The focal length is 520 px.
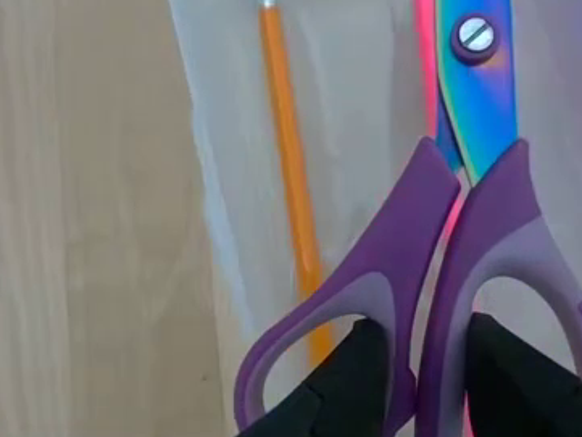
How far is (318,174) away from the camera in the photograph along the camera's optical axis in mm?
182

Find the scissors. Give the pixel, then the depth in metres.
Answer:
(457, 231), 0.095 metres

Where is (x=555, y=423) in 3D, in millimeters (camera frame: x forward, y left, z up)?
(58, -32, -25)

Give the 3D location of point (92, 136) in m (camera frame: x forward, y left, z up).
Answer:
(0.191, 0.066, 0.028)

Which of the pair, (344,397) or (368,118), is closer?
(344,397)

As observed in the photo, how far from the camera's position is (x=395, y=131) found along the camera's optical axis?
0.182 meters

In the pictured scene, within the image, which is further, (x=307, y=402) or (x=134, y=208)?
(x=134, y=208)

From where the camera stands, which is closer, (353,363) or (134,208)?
(353,363)

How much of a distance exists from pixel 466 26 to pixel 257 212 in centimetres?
10.5

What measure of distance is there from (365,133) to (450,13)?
0.295 ft

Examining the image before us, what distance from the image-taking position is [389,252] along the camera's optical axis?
0.099 m

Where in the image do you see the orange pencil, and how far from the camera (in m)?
[286,133], 0.184 m

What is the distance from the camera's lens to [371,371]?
7.7 centimetres

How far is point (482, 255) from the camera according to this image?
3.71 inches

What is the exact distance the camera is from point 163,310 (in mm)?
180

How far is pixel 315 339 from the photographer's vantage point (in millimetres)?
172

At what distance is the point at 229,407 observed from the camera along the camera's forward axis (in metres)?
0.173

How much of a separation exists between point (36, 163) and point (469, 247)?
154 millimetres
